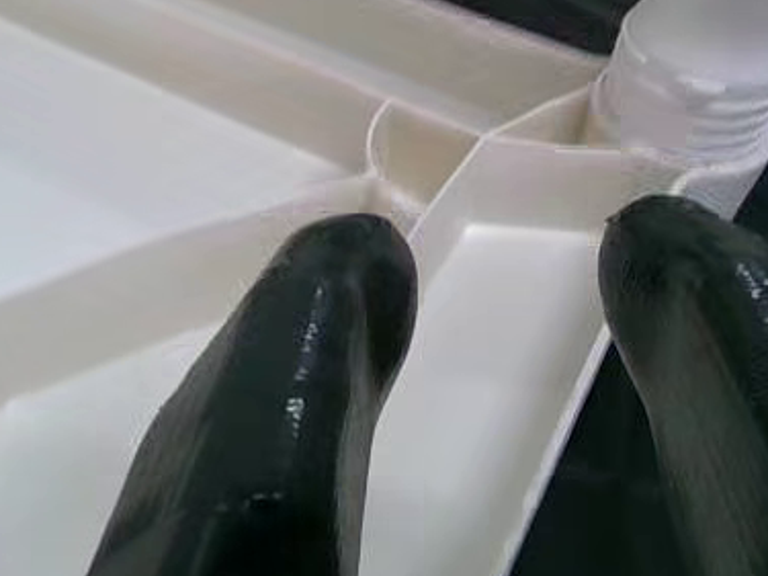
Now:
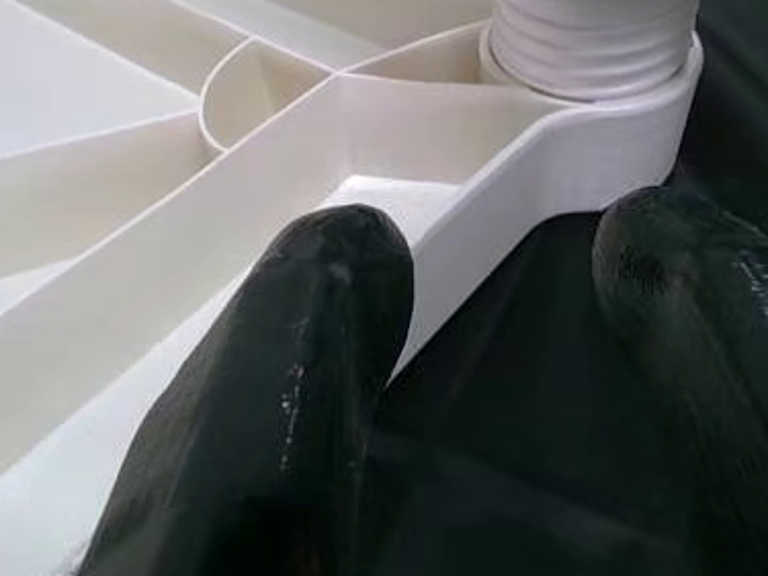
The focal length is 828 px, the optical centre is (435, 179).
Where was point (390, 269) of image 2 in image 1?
on the gripper
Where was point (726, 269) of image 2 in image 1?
on the gripper
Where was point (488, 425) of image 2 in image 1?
[622, 431]
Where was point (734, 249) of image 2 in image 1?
on the gripper
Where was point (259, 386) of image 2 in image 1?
on the gripper
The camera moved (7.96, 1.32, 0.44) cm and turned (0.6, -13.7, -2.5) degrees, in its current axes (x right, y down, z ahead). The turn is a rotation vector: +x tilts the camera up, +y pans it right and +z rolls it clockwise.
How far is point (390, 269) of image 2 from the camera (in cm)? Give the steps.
Same point in image 1: it moves with the camera, so can't triangulate
Depth ≈ 9.0 cm
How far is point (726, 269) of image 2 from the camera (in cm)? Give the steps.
Same point in image 1: it moves with the camera, so can't triangulate
Depth ≈ 7.3 cm
